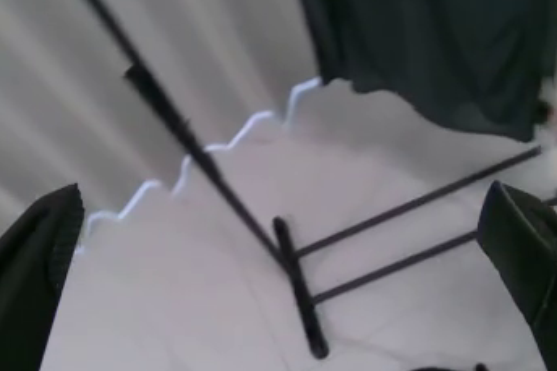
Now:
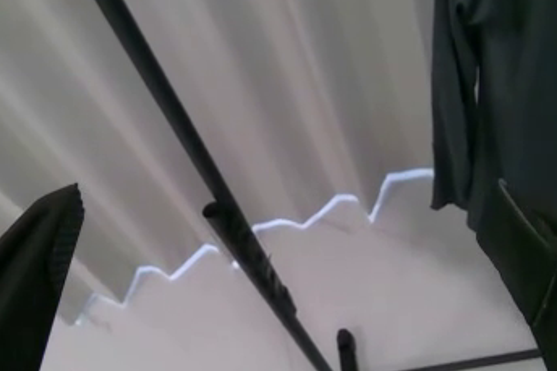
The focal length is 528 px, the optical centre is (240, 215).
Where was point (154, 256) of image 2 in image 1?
[103, 202]
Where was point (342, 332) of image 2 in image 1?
[276, 220]
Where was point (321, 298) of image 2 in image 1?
[257, 199]
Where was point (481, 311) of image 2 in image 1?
[386, 177]
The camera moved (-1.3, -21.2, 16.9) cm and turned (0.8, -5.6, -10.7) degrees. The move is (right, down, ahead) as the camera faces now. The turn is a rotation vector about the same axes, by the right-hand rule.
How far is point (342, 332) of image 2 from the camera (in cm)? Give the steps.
In image 1: (276, 220)
Lens distortion: small
Without the rotation = (276, 220) rotated by (-0.8, 5.6, 10.7) degrees = (326, 239)
Disparity in y = 239 - 332 = -93 px
Pixels from centre = 239 - 215 = 24 px
Depth = (focal length * move down - pixels from centre * move ahead) / disparity = (528 * (-21.2) - 24 * 16.9) / (-93) = (-11193.6 - 405.6) / (-93) = -11599.2 / (-93) = 124.7 cm
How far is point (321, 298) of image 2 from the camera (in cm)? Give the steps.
In image 1: (257, 199)
Lens distortion: small
Without the rotation = (257, 199) rotated by (-0.8, 5.6, 10.7) degrees = (311, 215)
Disparity in y = 215 - 298 = -83 px
Pixels from centre = 215 - 215 = 0 px
Depth = (focal length * move down - pixels from centre * move ahead) / disparity = (528 * (-21.2) - 0 * 16.9) / (-83) = (-11193.6 - 0) / (-83) = -11193.6 / (-83) = 134.9 cm
